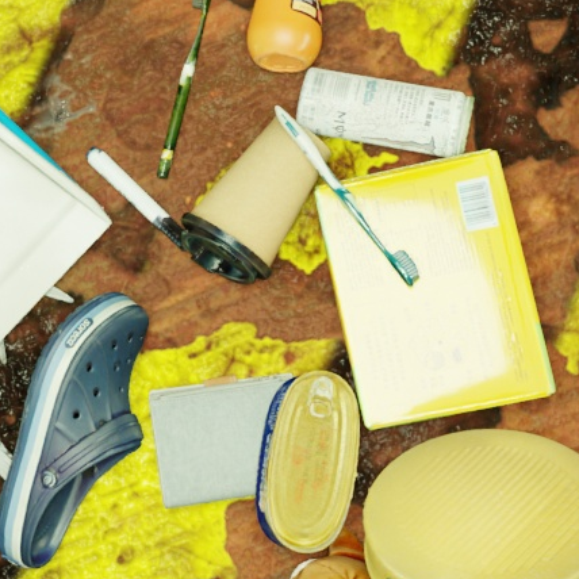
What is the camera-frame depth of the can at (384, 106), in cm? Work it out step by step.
Edges: (299, 97), (469, 127)
Physical size across the line of sight ≈ 15.2 cm
Size in pixels = √((469 − 299)² + (127 − 97)²) = 173 px
Focal length ≈ 1240 px
Distance = focal length × physical size / size in pixels = 1240 × 15.2 / 173 = 108.9 cm
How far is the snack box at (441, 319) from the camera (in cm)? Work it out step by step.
Edges: (407, 166), (462, 413)
Physical size across the line of sight ≈ 21.5 cm
Size in pixels = √((462 − 407)² + (413 − 166)²) = 253 px
Distance = focal length × physical size / size in pixels = 1240 × 21.5 / 253 = 105.4 cm
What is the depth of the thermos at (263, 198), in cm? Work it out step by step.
Edges: (312, 133), (226, 278)
Physical size across the line of sight ≈ 14.7 cm
Size in pixels = √((312 − 226)² + (278 − 133)²) = 169 px
Distance = focal length × physical size / size in pixels = 1240 × 14.7 / 169 = 107.9 cm
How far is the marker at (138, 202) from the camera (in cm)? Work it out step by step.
Edges: (89, 150), (185, 244)
Physical size across the line of sight ≈ 12.4 cm
Size in pixels = √((185 − 89)² + (244 − 150)²) = 134 px
Distance = focal length × physical size / size in pixels = 1240 × 12.4 / 134 = 114.7 cm
